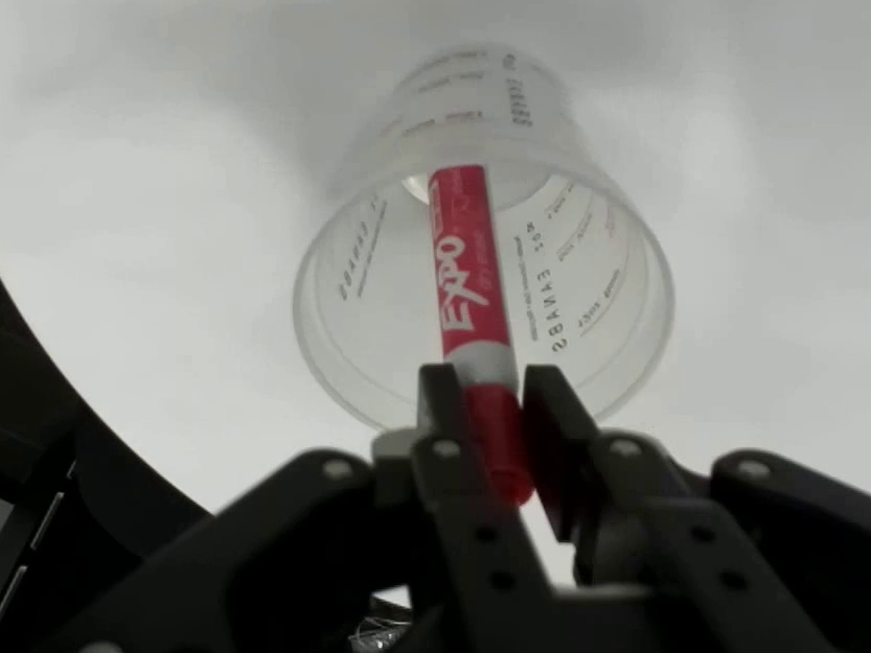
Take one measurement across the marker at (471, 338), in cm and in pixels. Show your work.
Real size: about 1.6 cm
Edge pixels: (442, 343), (509, 332)
Size in pixels = sqrt((509 - 442)^2 + (343 - 332)^2) = 68 px
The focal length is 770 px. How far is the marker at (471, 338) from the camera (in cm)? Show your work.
Depth = focal length * real size / size in pixels = 770 * 1.6 / 68 = 18.1 cm
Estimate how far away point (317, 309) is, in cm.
20.7
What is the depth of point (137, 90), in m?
0.272
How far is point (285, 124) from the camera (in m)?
0.277
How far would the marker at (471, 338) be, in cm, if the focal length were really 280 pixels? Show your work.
Depth = focal length * real size / size in pixels = 280 * 1.6 / 68 = 6.6 cm
